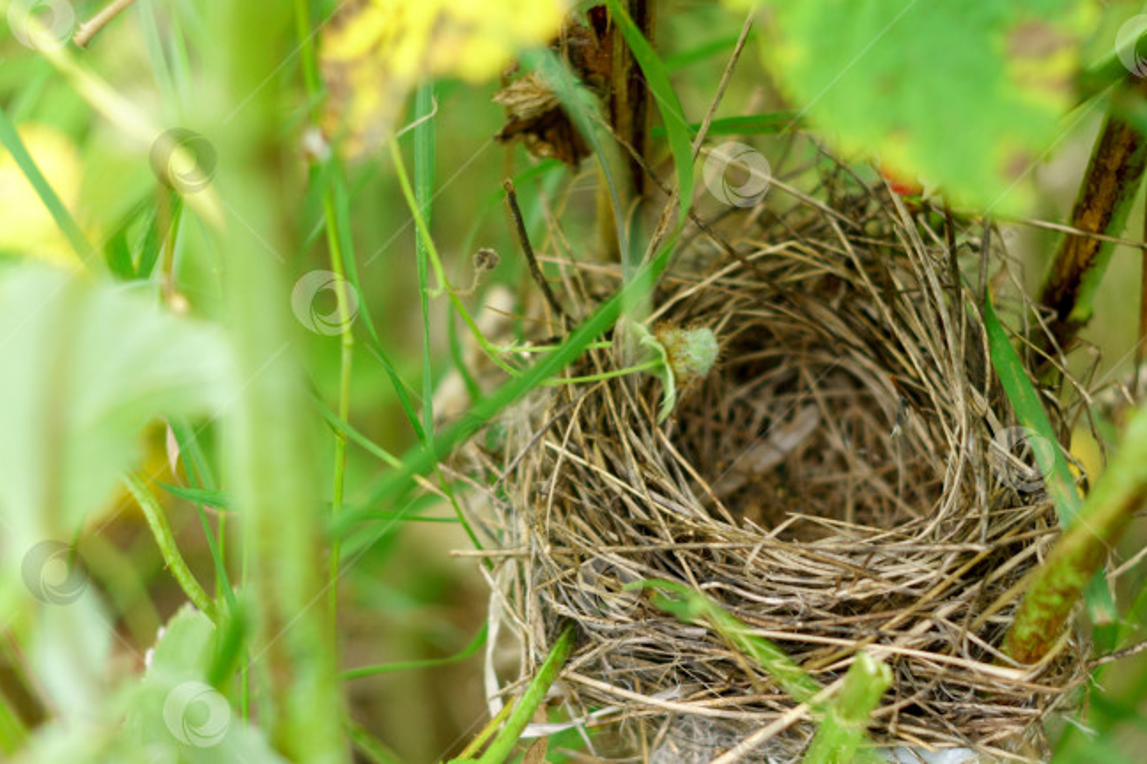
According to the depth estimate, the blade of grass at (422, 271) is 22.0 cm from the camera.
